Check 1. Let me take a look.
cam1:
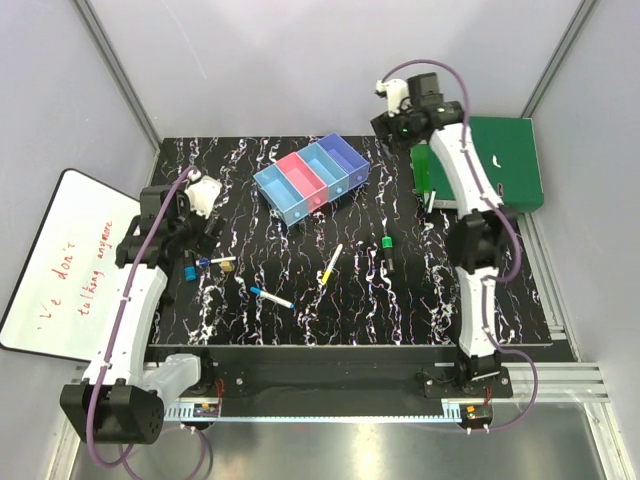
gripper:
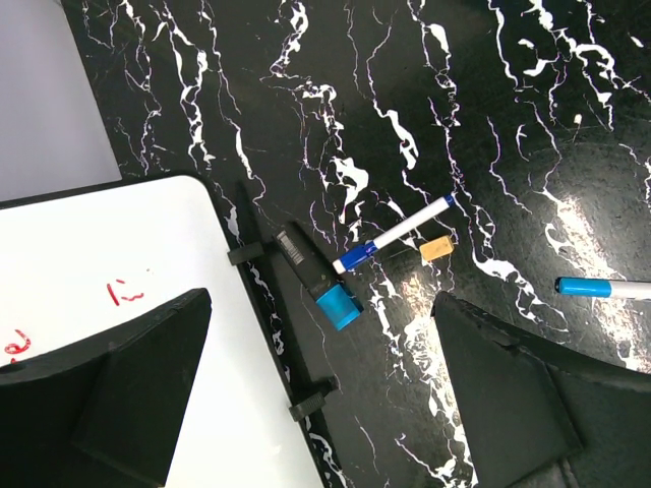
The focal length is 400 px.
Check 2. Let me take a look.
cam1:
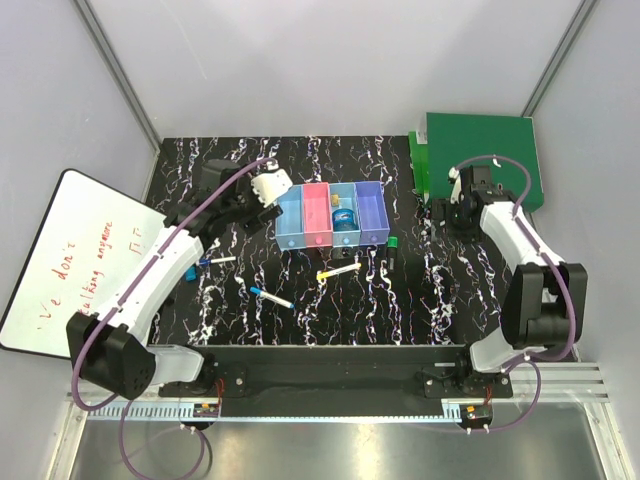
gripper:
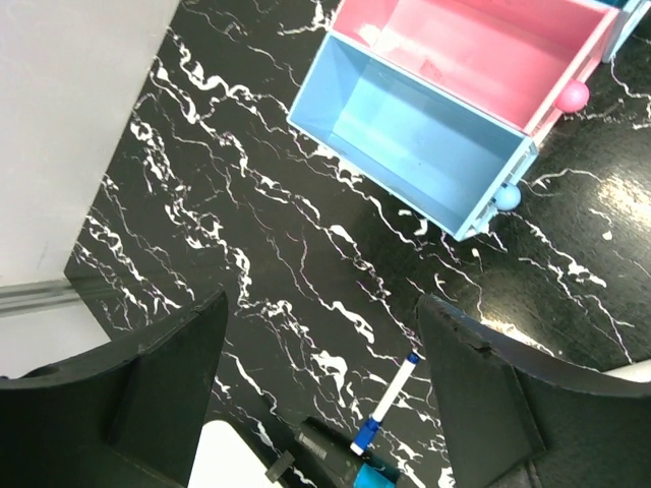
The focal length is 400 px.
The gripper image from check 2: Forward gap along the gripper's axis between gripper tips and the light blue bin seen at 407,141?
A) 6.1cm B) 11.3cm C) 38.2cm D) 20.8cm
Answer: D)
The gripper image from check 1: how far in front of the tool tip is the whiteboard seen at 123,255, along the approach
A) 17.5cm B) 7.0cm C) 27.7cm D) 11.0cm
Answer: D)
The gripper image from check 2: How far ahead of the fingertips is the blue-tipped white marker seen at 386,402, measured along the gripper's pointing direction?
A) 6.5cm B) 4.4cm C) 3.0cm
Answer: B)
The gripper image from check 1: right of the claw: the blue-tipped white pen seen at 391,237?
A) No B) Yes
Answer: B)
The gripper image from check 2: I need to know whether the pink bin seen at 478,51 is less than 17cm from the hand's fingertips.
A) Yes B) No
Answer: B)
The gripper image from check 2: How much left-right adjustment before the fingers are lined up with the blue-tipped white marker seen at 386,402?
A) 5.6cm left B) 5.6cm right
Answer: B)
